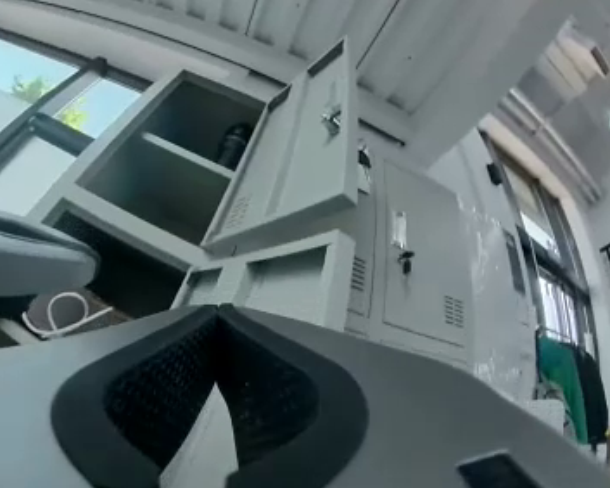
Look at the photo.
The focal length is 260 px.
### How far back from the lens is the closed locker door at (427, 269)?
About 60.3 cm.

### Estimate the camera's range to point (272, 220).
Somewhere near 29.2 cm.

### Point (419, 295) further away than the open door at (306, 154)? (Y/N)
Y

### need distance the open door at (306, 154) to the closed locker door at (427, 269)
41.3 cm

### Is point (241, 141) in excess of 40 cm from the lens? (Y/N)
Y

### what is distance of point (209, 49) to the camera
Somewhere near 117.1 cm.

